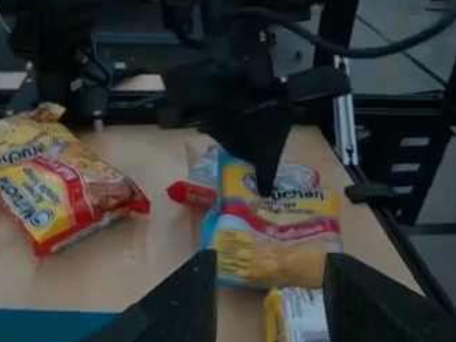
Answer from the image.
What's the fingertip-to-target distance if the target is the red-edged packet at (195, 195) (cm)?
34.9 centimeters
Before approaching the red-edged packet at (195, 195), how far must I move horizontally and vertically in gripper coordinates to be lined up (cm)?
5.3 centimeters left; 9.8 centimeters down
